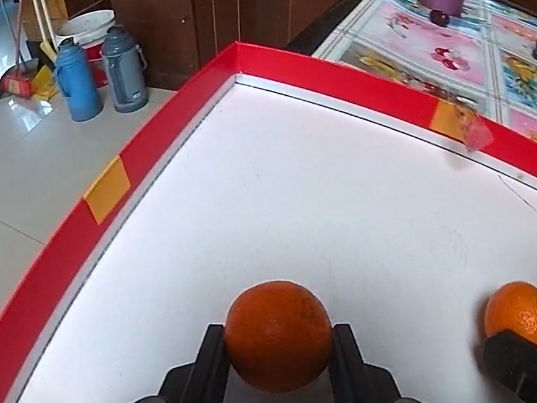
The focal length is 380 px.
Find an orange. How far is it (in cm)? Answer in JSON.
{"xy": [278, 343], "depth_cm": 10.0}
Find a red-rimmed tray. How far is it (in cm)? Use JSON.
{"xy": [329, 72], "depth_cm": 20.1}
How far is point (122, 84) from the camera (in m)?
1.34
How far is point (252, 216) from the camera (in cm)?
16.4
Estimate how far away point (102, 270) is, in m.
0.14
